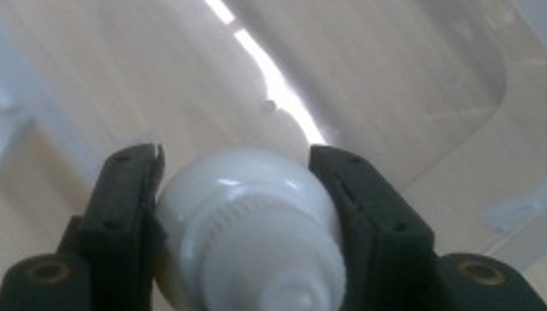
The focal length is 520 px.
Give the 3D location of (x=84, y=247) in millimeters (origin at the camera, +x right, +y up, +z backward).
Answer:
(-27, -13, -71)

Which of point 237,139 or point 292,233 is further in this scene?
point 237,139

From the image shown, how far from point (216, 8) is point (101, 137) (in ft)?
0.270

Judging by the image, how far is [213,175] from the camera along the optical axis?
0.086 metres

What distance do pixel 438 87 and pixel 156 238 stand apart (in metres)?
0.215

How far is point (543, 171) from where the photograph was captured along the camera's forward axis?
28.2cm

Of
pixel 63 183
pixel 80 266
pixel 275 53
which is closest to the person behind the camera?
pixel 80 266

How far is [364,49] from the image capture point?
10.28 inches

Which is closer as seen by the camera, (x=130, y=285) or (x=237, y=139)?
(x=130, y=285)

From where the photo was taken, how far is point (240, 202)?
0.256 feet

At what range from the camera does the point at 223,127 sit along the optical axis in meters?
0.248

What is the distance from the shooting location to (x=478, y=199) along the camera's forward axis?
0.903 ft

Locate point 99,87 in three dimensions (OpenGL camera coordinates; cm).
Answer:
(-8.2, 3.2, -23.5)

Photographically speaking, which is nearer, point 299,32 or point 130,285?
point 130,285

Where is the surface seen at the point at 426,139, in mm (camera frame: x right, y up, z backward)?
(72, 8, -269)

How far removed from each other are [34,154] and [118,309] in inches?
7.15

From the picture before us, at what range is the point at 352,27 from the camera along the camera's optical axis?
260 millimetres

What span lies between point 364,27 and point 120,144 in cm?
13.0

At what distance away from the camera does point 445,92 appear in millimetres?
270

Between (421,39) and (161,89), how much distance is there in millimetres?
129

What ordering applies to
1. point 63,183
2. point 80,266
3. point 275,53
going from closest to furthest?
point 80,266 < point 63,183 < point 275,53

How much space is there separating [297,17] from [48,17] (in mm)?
118

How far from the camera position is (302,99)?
0.255m
